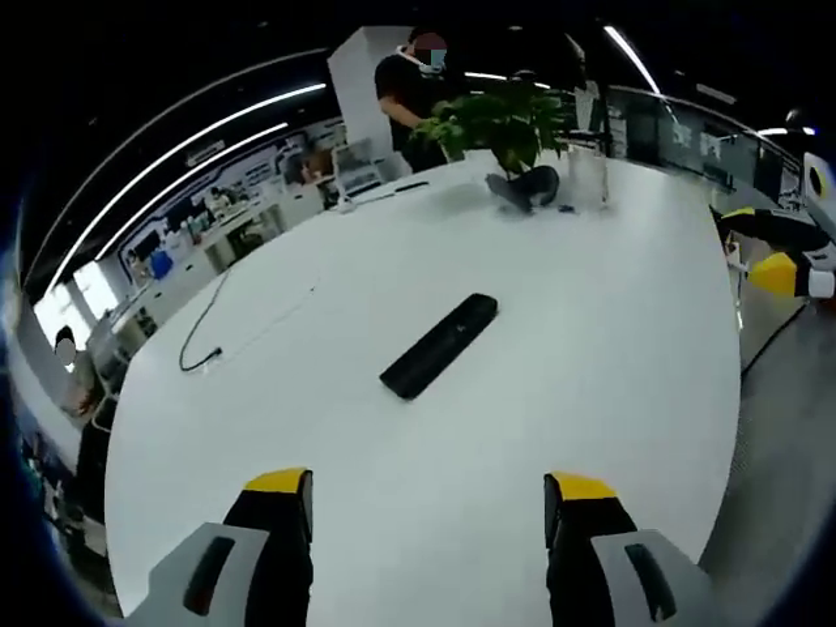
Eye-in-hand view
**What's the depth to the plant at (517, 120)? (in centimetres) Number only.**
42.4

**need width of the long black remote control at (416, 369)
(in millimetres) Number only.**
38

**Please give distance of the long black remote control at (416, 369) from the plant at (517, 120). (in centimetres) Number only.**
53.4

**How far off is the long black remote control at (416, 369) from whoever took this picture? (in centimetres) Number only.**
26.0

